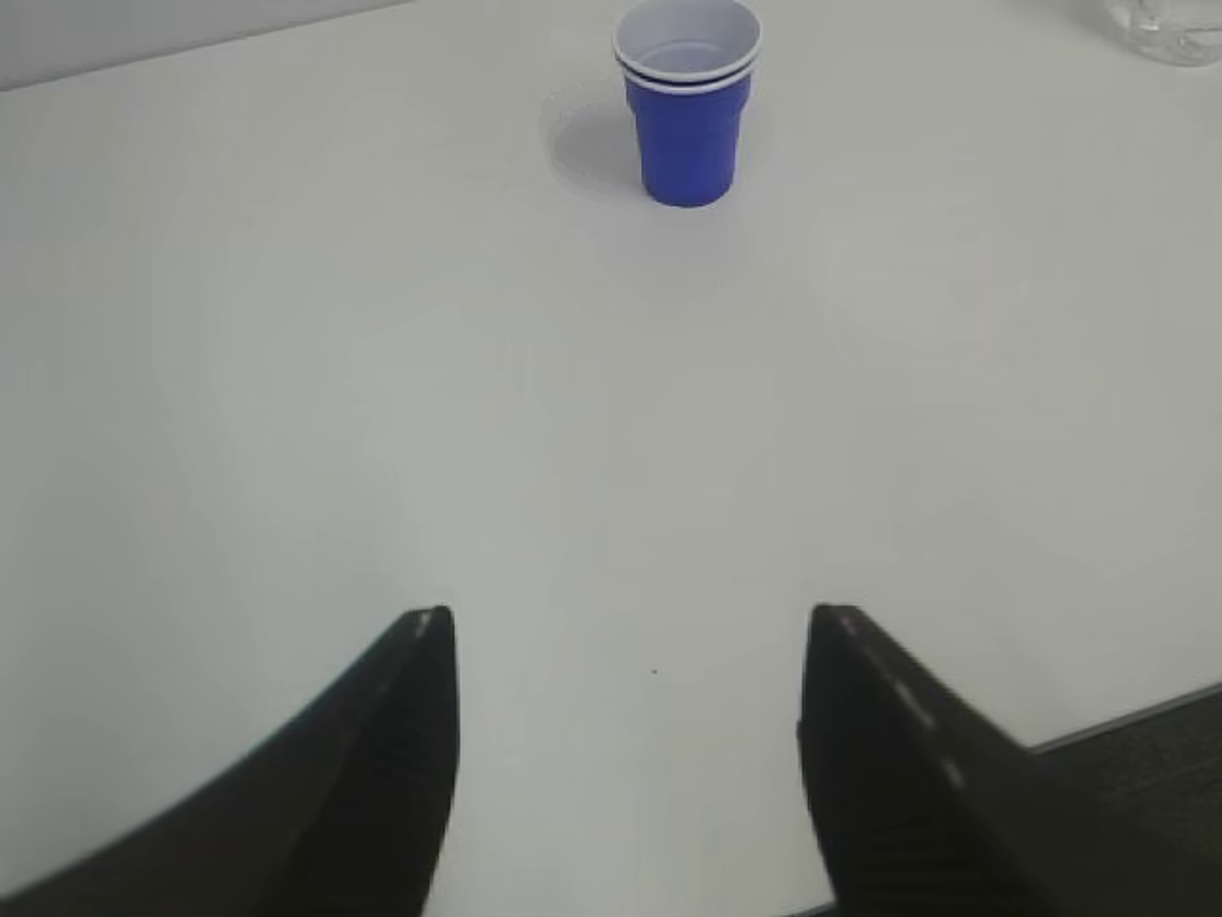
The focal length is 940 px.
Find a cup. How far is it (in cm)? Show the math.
Position in the image: (684, 52)
Edges: (629, 103), (745, 103)
Span in the image = 745 - 629 = 116 px
Real span: about 5.7 cm
Depth = focal length * real span / span in the image = 940 * 5.7 / 116 = 46.2 cm
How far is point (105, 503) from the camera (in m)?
0.421
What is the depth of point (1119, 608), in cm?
35.9
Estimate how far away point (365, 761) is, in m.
0.085
